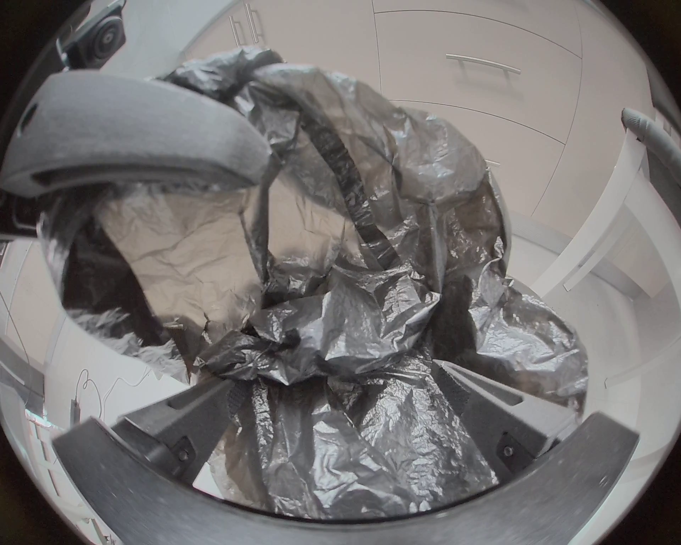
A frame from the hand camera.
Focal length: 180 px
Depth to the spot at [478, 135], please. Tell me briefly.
The depth of the spot at [478, 135] is 11.8 in.
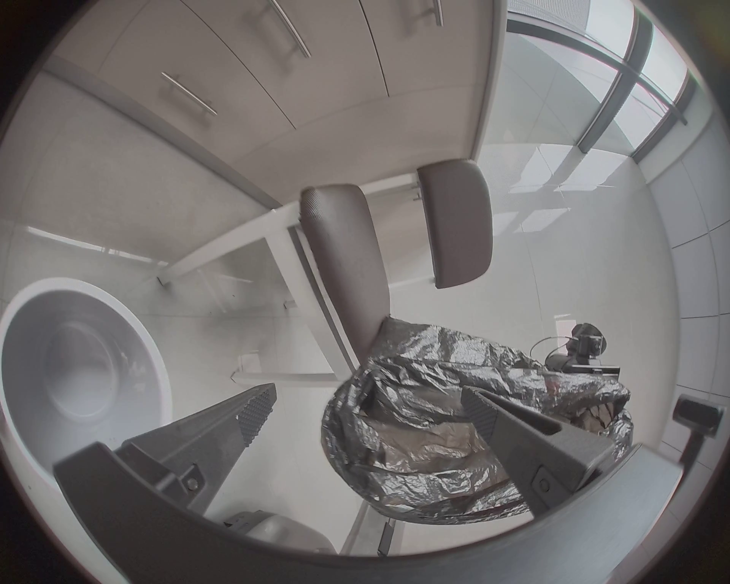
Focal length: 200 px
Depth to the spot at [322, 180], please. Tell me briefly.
The depth of the spot at [322, 180] is 22.7 in.
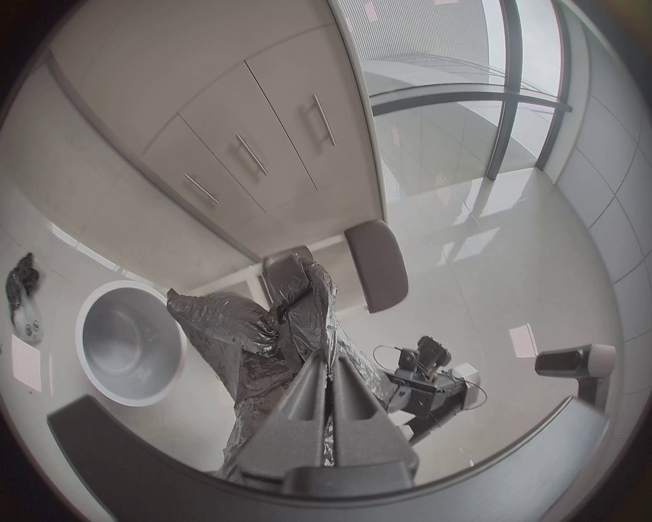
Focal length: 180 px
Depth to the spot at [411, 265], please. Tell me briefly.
The depth of the spot at [411, 265] is 45.4 in.
